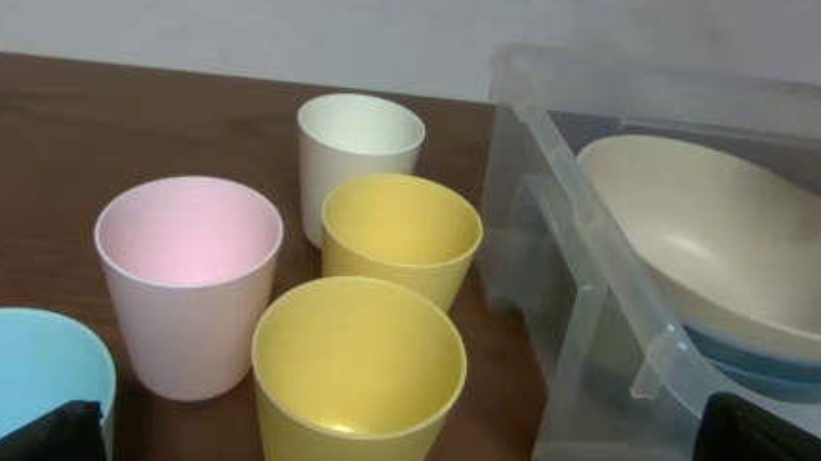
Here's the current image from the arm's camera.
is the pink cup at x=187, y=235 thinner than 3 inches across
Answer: Yes
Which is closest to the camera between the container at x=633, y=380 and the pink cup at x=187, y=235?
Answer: The container
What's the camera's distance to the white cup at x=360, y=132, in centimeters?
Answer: Roughly 39.0 centimeters
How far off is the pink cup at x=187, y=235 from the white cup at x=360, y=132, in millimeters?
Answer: Roughly 137 millimeters
